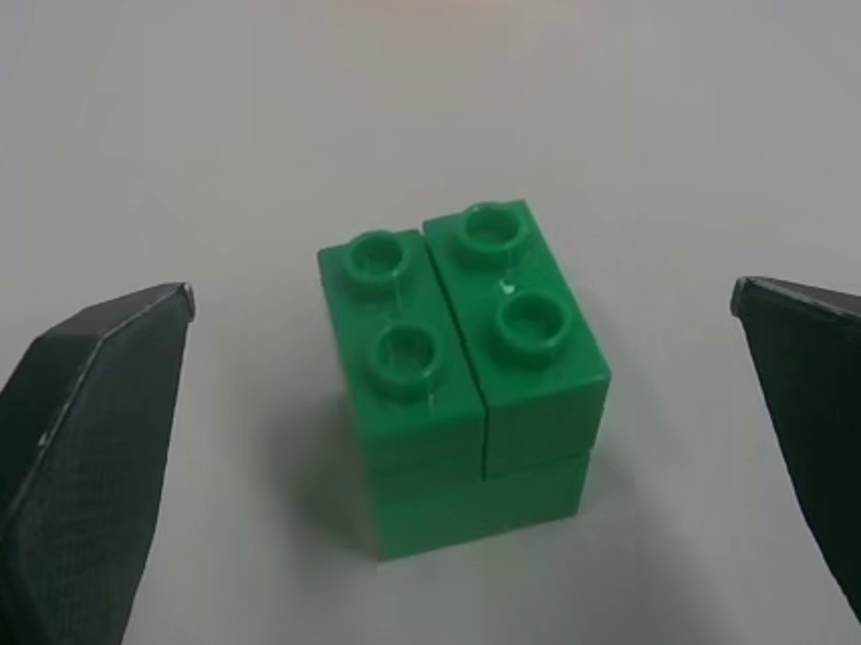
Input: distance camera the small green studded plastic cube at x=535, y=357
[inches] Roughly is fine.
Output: ~4 inches
